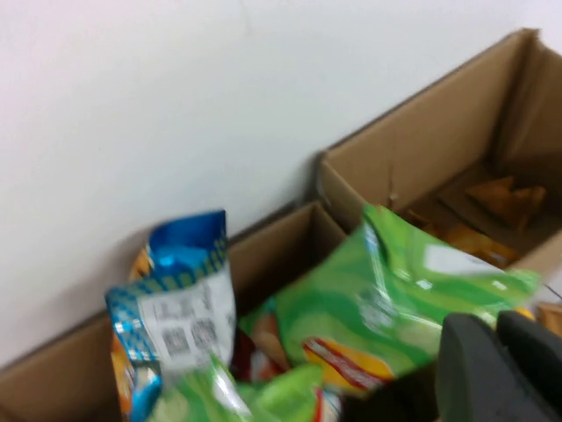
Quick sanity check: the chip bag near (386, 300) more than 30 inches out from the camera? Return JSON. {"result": false}
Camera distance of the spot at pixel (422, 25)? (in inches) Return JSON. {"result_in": 18.0}
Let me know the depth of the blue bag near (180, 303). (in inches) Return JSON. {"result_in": 14.7}
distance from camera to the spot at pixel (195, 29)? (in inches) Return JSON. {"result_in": 13.1}
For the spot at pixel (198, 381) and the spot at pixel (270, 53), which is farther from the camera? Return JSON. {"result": "spot at pixel (270, 53)"}
